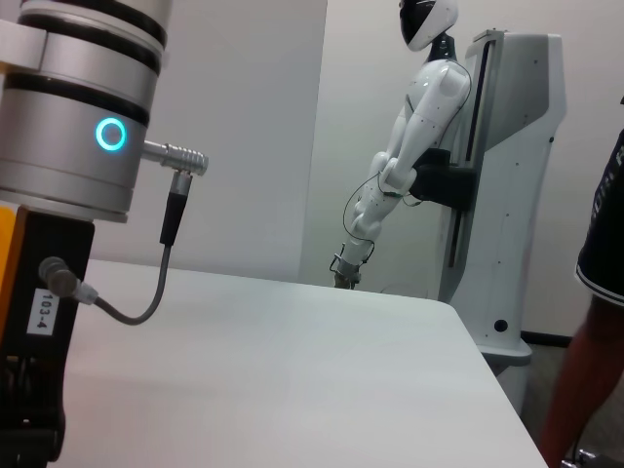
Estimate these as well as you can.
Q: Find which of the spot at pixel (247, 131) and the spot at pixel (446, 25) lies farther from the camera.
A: The spot at pixel (446, 25) is the more distant one.
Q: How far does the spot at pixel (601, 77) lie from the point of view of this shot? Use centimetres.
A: The spot at pixel (601, 77) sits about 258.8 centimeters away.
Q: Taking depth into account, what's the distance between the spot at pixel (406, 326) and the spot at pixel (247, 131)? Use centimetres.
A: I get 31.2 centimeters.
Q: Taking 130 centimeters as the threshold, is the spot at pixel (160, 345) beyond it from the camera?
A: nope
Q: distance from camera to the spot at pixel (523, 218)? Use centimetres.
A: Approximately 202.7 centimeters.
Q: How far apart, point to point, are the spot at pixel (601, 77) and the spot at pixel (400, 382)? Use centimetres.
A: approx 254.1 centimeters
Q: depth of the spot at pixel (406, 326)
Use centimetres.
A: About 63.8 centimeters from the camera.
